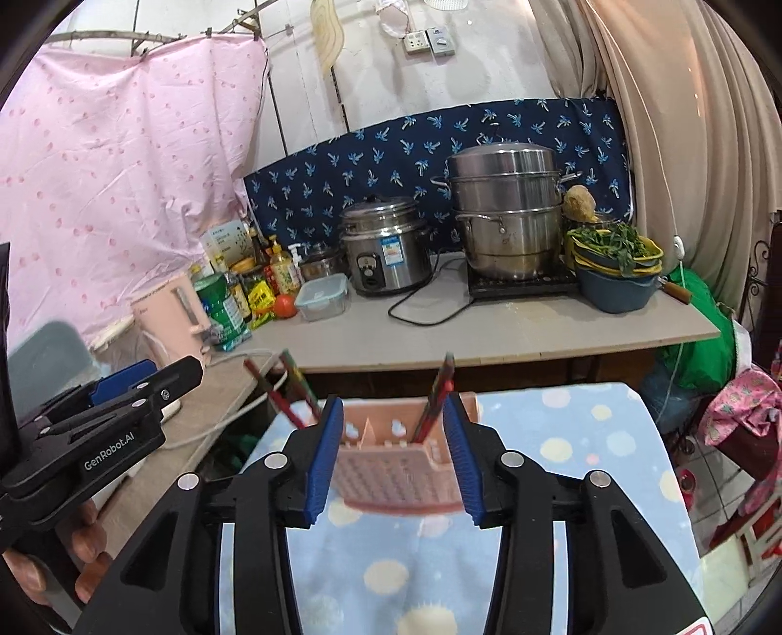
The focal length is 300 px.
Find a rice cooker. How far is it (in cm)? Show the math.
Position in the image: (384, 237)
Opposite edges: (346, 254), (428, 233)
Apparent span = sqrt((428 - 346)**2 + (254 - 233)**2) = 85 px
Physical span ~ 23.9 cm
Distance = focal length * physical span / apparent span = 300 * 23.9 / 85 = 84.4 cm
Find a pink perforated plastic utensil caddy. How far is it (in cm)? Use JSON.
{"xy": [379, 477], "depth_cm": 29.7}
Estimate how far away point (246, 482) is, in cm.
6.6
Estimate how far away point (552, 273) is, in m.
0.673
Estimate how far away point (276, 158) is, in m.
1.063
